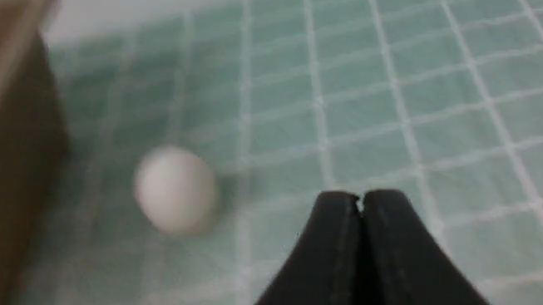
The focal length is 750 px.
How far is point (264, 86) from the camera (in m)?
0.50
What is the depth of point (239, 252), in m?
0.38
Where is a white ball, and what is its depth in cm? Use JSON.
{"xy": [173, 174], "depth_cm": 38.7}
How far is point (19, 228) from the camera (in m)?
0.41
